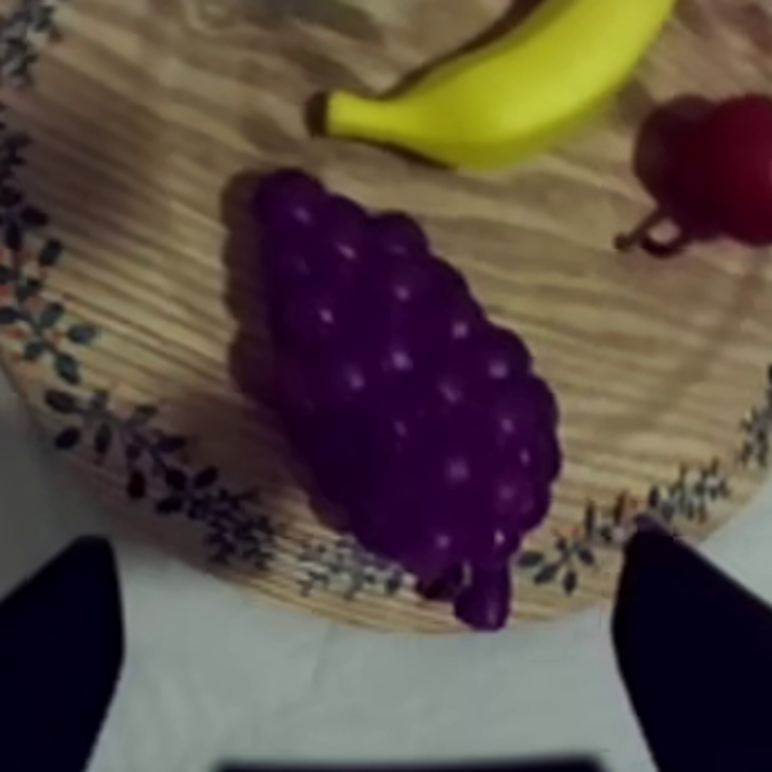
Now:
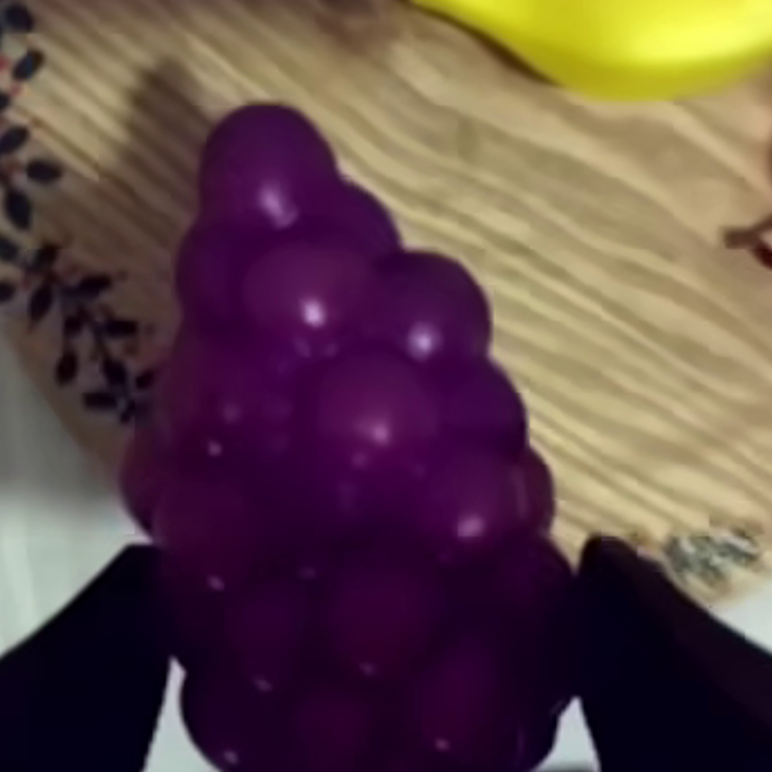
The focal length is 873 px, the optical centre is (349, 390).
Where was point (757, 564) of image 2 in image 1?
[729, 494]
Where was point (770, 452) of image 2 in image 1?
[710, 400]
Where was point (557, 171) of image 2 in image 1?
[473, 232]
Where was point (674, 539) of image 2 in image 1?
[654, 492]
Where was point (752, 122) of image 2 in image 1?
[614, 148]
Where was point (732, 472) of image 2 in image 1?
[683, 425]
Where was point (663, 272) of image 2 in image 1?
[576, 286]
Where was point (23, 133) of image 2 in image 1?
[58, 307]
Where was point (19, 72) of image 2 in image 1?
[43, 260]
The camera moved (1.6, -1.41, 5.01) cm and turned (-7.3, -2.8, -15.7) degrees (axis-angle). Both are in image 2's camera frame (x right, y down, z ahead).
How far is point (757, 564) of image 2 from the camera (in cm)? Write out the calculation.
Same point in image 1: (729, 494)
Lens distortion: too large to triangulate
Depth by eye ≈ 24.4 cm
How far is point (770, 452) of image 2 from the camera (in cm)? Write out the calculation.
Same point in image 1: (710, 400)
Lens distortion: too large to triangulate
Depth by eye ≈ 23.4 cm
